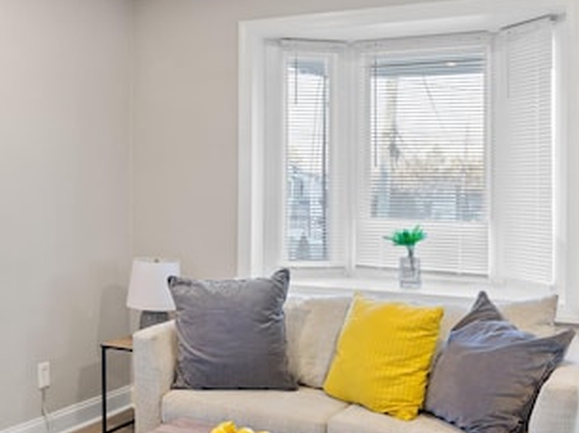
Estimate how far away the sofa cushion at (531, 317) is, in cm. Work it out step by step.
Edge pixels: (498, 307), (557, 297)
Actual size ≈ 26.5 cm
Size in pixels = √((557 − 498)² + (307 − 297)²) = 60 px
Focal length ≈ 840 px
Depth = focal length × actual size / size in pixels = 840 × 26.5 / 60 = 371.0 cm
